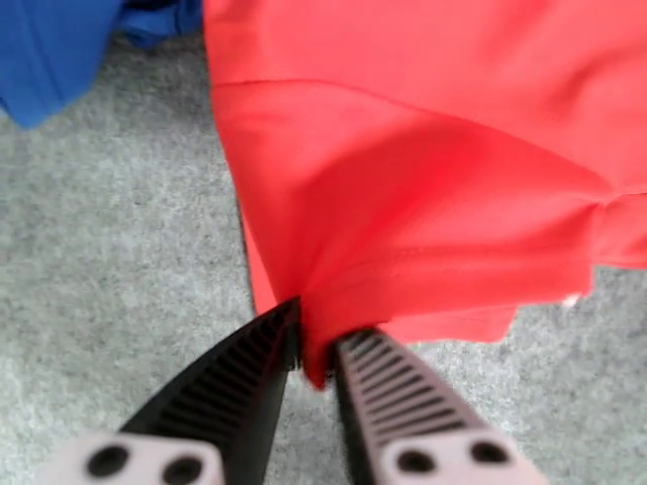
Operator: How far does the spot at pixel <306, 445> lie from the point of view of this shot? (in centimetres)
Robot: Approximately 22.9 centimetres
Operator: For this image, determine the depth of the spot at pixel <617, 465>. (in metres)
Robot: Approximately 0.224 metres
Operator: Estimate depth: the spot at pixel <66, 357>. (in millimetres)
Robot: Approximately 220 millimetres
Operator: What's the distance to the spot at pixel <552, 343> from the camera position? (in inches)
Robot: Approximately 8.1 inches
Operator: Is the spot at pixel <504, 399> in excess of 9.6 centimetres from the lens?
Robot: Yes
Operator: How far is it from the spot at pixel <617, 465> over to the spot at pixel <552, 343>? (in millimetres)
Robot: Approximately 80 millimetres
